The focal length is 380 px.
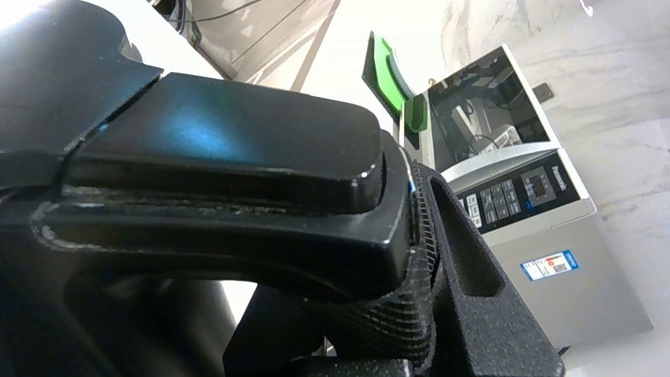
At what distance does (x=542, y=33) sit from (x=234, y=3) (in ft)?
4.034

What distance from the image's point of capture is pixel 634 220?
757 mm

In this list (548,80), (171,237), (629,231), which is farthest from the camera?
(548,80)

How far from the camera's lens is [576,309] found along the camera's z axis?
57.5 centimetres

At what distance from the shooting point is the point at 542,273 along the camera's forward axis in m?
0.527

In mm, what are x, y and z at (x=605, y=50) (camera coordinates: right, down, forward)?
(844, -430, 1149)

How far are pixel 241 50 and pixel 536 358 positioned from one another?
5.760 ft

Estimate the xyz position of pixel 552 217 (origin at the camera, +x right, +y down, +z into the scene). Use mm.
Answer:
(271, 37, 460)

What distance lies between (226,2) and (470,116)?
1.257 metres

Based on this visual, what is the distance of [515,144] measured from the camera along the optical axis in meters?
0.569

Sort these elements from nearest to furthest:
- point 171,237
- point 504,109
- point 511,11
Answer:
point 171,237
point 504,109
point 511,11

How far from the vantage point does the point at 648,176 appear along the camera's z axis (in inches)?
31.43

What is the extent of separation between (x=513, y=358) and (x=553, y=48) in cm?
157.2

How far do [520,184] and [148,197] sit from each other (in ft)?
1.757

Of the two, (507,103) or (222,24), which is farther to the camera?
(222,24)

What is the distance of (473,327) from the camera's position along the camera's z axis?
68mm

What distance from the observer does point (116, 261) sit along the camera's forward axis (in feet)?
0.185

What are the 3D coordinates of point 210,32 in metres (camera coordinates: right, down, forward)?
(-0.521, -0.655, 1.613)

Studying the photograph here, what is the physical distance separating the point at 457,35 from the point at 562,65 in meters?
0.458

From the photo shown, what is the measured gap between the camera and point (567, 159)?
0.484 metres

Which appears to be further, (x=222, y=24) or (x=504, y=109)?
(x=222, y=24)

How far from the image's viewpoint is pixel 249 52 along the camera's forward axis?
1.641 meters

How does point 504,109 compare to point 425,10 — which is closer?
point 504,109
